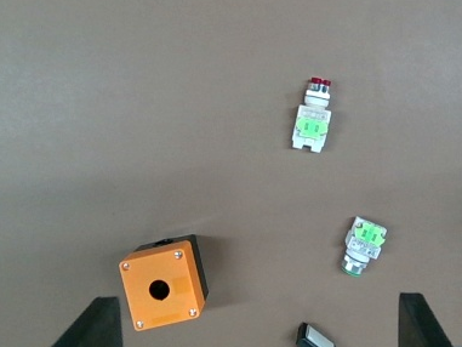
Prompt: Per the end effector's camera, does it need to go up or down to point at the red button @ (314, 115)?
Response: up

Prompt: Horizontal alignment with the red button @ (314, 115) requires moving which way, left or right?
Response: right

Prompt: After going 20 centimetres forward, am I still short of the red button @ (314, 115)?
Response: yes

